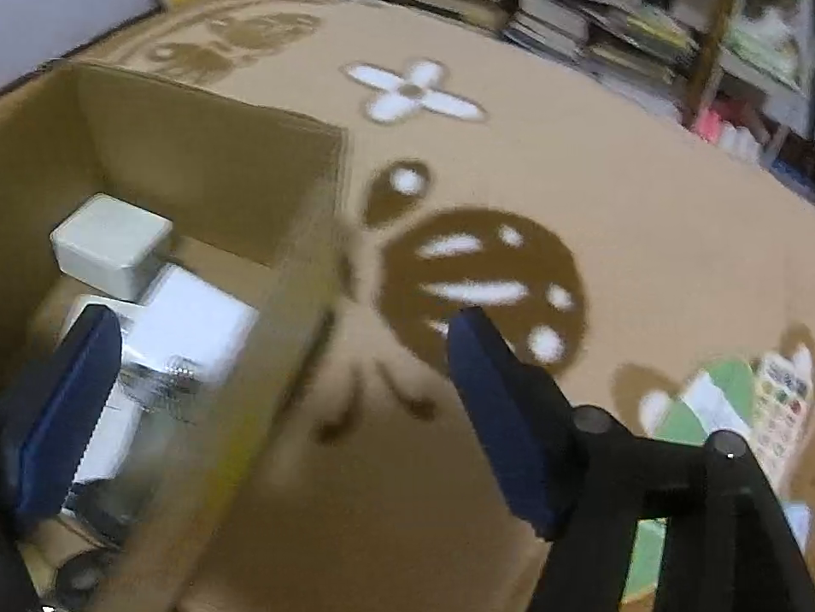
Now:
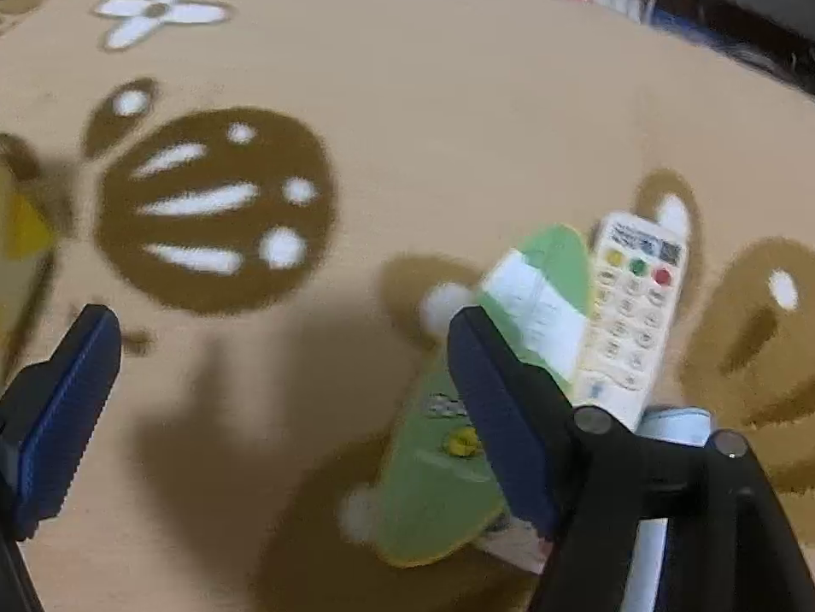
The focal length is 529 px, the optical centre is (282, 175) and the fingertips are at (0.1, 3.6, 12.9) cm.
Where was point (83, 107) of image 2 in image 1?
[359, 173]
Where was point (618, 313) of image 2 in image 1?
[765, 429]
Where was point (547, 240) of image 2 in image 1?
[728, 368]
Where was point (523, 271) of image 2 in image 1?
[710, 389]
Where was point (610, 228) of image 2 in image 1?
[767, 365]
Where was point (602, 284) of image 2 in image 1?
[759, 406]
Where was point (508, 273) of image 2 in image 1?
[700, 389]
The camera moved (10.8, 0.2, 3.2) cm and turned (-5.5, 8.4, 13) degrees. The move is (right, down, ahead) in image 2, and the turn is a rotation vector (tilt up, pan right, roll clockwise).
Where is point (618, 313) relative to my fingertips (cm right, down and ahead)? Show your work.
In image 1: (765, 429)
Lens distortion: too large to triangulate
Depth by eye ≈ 16.4 cm
Right of the camera ≈ 12.6 cm
Down from the camera ≈ 5.2 cm
Offset = (right, down, depth) - fingertips = (12.6, 5.2, 16.4) - (0.1, 3.6, 12.9) = (12.5, 1.6, 3.5) cm
Between the fingers? no
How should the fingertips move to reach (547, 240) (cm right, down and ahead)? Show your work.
In image 1: (728, 368)
Lens distortion: too large to triangulate
Depth by eye ≈ 19.5 cm
Right of the camera ≈ 10.8 cm
Down from the camera ≈ 2.7 cm
Offset = (right, down, depth) - fingertips = (10.8, 2.7, 19.5) - (0.1, 3.6, 12.9) = (10.7, -0.9, 6.6) cm
Between the fingers? no
